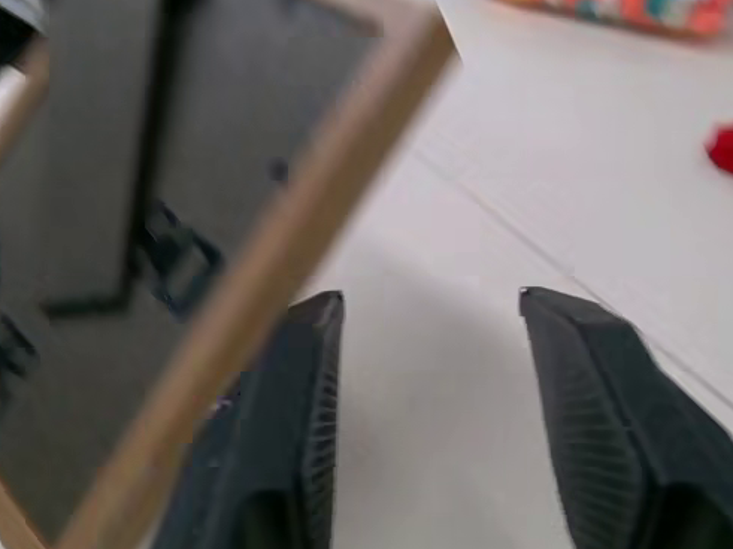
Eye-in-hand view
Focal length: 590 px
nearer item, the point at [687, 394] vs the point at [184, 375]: the point at [687, 394]
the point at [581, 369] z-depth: 7.3 cm
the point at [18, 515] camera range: 14.5 cm
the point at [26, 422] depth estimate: 15.4 cm
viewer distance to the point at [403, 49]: 12.3 cm
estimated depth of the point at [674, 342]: 27.5 cm
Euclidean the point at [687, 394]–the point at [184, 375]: 9.8 cm
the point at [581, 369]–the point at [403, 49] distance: 8.0 cm
